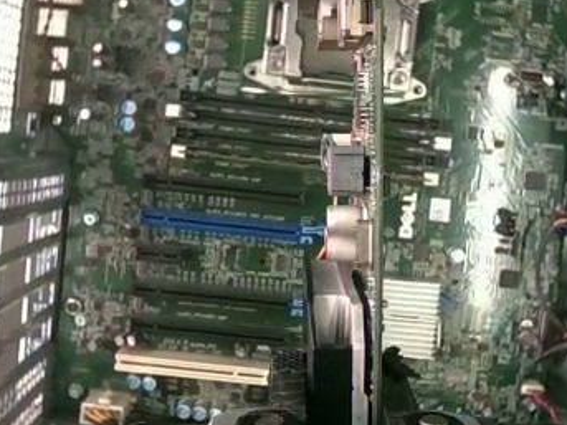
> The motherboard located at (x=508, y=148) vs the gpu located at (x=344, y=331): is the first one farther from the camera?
Yes.
